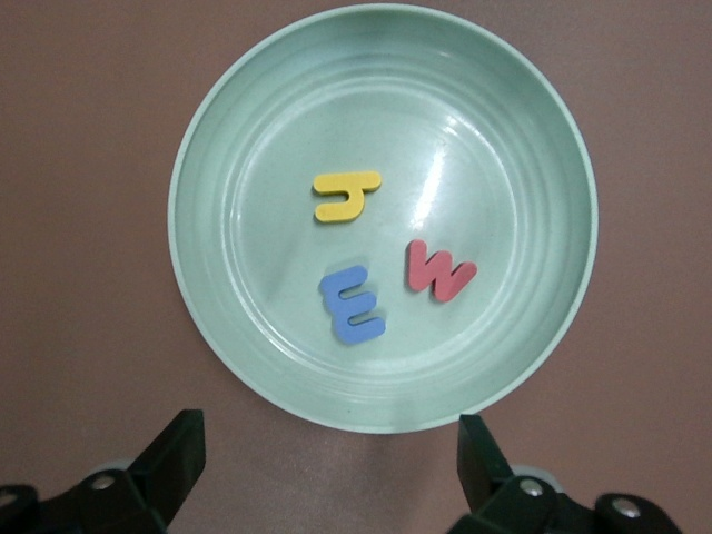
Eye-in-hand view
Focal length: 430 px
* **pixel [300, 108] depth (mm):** 219
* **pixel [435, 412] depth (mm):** 203
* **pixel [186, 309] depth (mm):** 226
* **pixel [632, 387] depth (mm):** 229
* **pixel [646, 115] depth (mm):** 228
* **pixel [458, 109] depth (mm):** 220
